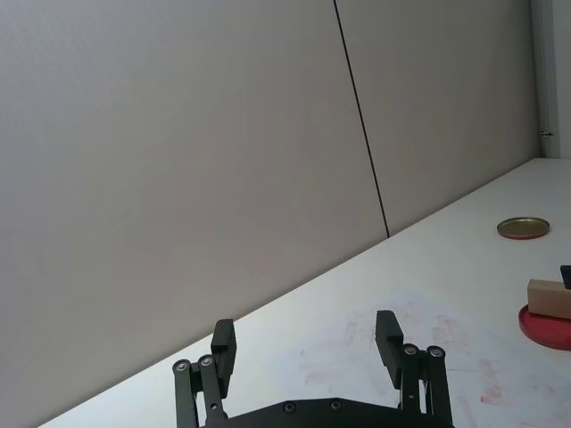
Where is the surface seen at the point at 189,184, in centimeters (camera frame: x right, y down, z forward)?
(-12.3, -3.1, 44.4)

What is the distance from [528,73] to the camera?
72.6cm

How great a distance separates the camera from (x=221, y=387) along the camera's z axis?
152 millimetres

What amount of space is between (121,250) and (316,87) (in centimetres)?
34.1

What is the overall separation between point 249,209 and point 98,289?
0.684ft

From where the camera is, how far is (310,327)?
1.412 feet

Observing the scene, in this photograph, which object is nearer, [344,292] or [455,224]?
[344,292]

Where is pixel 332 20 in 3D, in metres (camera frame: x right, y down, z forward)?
(0.066, -0.273, 0.509)

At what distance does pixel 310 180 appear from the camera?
52.5 cm

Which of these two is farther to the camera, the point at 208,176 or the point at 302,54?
the point at 302,54

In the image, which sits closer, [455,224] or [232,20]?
[232,20]

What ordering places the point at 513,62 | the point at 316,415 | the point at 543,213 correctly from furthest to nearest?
the point at 513,62
the point at 543,213
the point at 316,415

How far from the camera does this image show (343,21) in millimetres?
516

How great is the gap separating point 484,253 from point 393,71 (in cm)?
31.4

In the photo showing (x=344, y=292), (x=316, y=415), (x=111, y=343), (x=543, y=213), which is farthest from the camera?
(x=543, y=213)

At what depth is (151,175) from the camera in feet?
1.39

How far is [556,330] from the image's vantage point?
31.9 centimetres

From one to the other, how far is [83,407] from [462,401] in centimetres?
40.1

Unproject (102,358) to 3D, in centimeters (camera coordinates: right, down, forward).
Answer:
(-22.3, 18.0, 42.0)

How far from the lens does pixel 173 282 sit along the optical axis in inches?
17.75

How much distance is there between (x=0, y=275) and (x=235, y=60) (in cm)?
36.1

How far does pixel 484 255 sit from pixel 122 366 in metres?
0.49

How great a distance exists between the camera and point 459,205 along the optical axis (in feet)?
2.13
